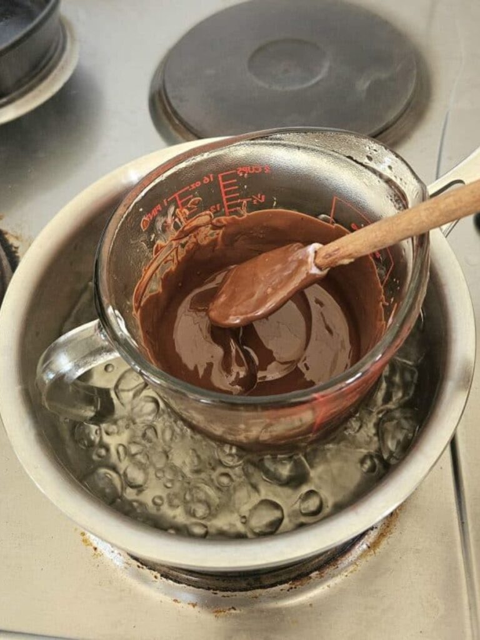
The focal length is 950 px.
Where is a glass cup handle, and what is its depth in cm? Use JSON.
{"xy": [72, 369], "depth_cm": 35.6}
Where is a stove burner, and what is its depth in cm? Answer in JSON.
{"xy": [284, 574], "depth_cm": 37.5}
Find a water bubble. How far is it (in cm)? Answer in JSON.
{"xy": [397, 434], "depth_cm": 38.9}
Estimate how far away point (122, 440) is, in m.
0.399
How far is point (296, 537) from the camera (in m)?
0.337
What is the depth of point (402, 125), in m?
0.478
